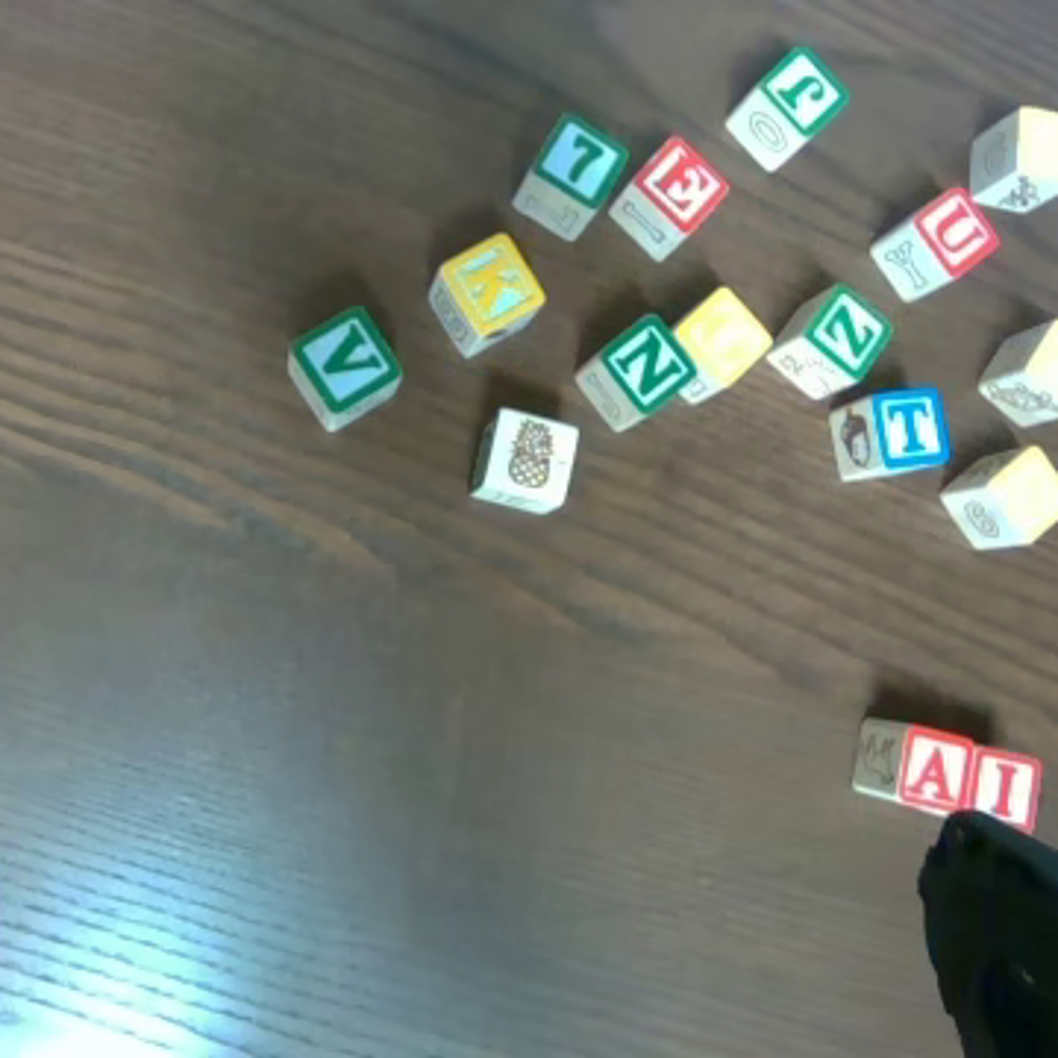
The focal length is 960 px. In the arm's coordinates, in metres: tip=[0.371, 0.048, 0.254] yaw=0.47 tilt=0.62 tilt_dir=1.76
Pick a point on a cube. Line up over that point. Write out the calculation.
Cube: pixel (342, 365)
Spot straight below the gripper: (306, 715)
Offset right in the picture: about 0.007 m
Offset up in the picture: about 0.123 m
Picture right, in the arm's axes = (cos(yaw), sin(yaw)) = (cos(0.47), sin(0.47)) = (0.892, 0.453)
Picture up, in the arm's axes = (-sin(yaw), cos(yaw)) = (-0.453, 0.892)
Move = offset right * picture right + offset up * picture up = 0.007 * (0.892, 0.453) + 0.123 * (-0.453, 0.892) = (-0.049, 0.113) m
Goal = tip + move = (0.371, 0.048) + (-0.049, 0.113) = (0.322, 0.161) m
Length of the move = sqrt((-0.049)^2 + 0.113^2) = 0.123 m
Lined up before the move (within 0.02 m)? 0.123 >= 0.02, so no
